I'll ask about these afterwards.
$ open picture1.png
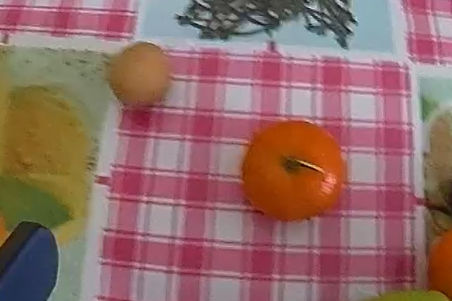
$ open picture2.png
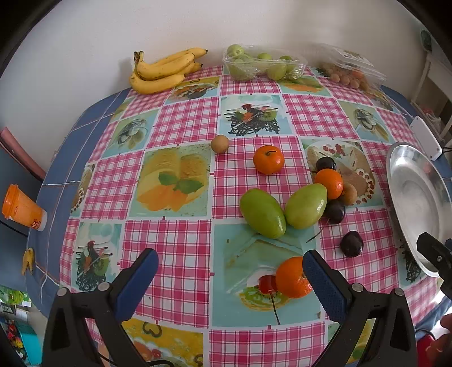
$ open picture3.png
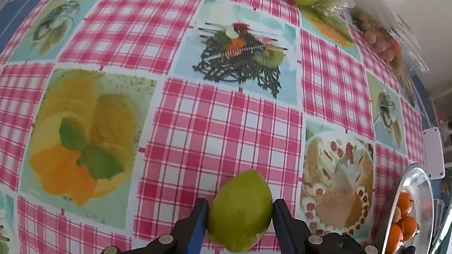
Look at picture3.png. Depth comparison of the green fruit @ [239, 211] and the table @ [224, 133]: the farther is the table.
